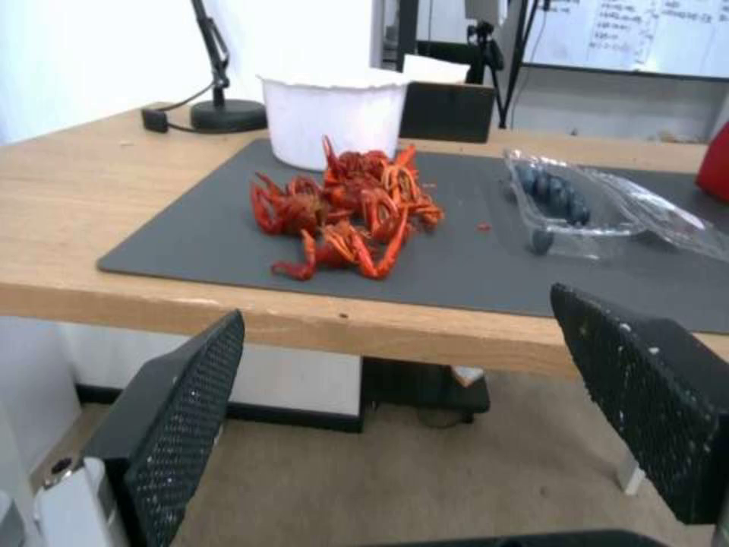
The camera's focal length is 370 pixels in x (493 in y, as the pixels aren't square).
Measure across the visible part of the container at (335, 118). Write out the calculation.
Physical size ≈ 18.6 cm
Edges: (268, 122), (401, 116)
Size in pixels = √((401 - 268)² + (122 - 116)²) = 133 px
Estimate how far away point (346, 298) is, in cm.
27.9
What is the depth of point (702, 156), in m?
0.718
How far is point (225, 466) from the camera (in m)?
1.096
